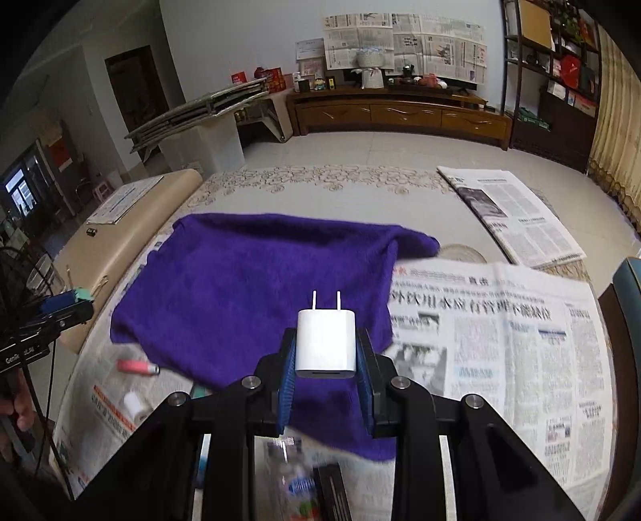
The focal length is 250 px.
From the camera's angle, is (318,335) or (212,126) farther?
(212,126)

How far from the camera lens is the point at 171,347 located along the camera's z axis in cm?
20.3

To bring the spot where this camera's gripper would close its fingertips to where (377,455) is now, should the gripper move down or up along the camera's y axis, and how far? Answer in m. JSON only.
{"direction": "down", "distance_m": 0.106}

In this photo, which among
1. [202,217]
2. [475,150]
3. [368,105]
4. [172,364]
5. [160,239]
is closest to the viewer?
[172,364]

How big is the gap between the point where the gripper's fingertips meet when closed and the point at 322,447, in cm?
11.0

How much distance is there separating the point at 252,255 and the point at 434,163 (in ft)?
4.55

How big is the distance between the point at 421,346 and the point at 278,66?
2575mm

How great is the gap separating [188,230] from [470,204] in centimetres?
45.0

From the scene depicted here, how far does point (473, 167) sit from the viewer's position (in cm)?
123.1

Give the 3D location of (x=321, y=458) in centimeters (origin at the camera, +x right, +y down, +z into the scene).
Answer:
(-0.3, 14.9, 15.9)

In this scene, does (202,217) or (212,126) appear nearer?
(202,217)

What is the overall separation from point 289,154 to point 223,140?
0.49 m

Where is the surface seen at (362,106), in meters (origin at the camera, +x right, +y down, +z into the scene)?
(0.288, -1.286, 1.572)

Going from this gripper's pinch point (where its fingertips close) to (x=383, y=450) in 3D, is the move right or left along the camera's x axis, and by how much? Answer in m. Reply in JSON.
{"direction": "right", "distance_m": 0.044}

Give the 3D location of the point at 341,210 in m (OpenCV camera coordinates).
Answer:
(0.024, -0.096, 0.364)

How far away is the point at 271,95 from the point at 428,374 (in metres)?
2.11

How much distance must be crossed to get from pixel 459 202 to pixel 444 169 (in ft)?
0.35

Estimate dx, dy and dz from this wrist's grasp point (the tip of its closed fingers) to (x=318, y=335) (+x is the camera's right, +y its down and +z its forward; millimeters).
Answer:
(-4, -10, -27)

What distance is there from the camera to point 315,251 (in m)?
0.30

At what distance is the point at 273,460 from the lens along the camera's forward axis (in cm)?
15.9

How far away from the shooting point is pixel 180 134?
114.0 centimetres

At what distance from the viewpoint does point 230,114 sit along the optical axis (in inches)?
50.33

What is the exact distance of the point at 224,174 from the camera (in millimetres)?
542

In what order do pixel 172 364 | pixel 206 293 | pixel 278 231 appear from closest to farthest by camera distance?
pixel 172 364 → pixel 206 293 → pixel 278 231

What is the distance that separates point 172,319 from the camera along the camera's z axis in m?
0.27

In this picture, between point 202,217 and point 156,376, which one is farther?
point 202,217

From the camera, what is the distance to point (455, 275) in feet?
0.84
